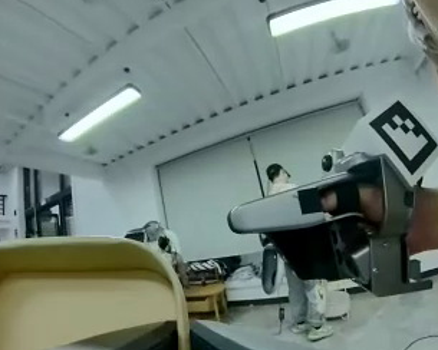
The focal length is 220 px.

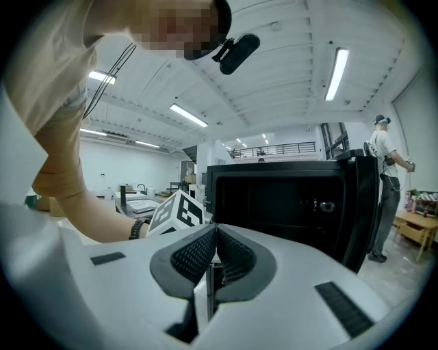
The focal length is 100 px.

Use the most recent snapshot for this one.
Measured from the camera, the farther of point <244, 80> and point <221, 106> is point <221, 106>.
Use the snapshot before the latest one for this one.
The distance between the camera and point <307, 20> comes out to 1.5 m.
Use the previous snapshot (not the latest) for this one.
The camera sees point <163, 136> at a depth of 3.6 m.
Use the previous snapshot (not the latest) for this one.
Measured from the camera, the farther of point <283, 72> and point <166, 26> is point <283, 72>.
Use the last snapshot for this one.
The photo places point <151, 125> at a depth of 3.3 m.
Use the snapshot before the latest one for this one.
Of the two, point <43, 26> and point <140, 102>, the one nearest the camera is point <43, 26>.
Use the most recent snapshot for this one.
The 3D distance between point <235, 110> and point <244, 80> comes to 1.0 m.
